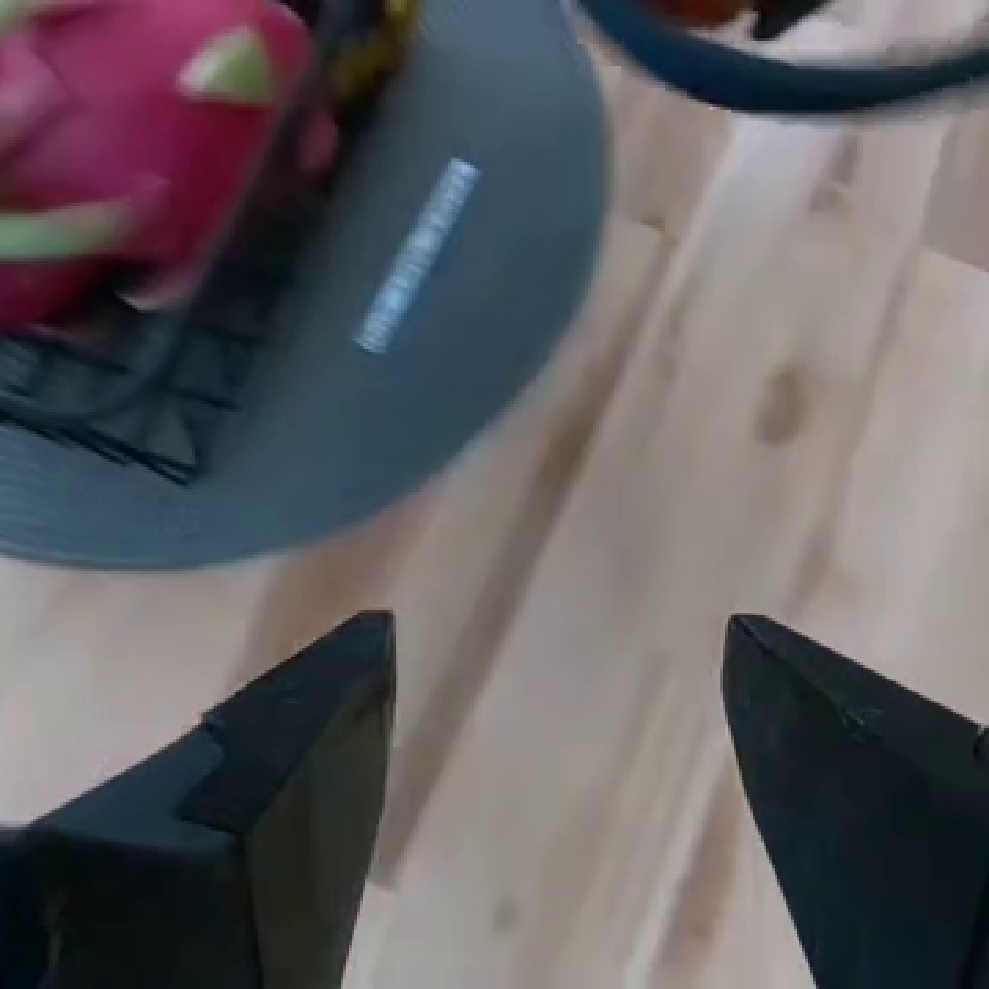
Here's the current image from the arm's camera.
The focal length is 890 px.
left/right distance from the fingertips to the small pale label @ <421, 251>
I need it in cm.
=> My estimate is 4 cm left.
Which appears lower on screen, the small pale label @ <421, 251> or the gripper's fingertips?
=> The gripper's fingertips are lower in the photo.
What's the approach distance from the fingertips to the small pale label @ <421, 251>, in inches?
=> Approximately 11 in.
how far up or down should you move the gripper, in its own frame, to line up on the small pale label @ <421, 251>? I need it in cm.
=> You'd move 3 cm up.
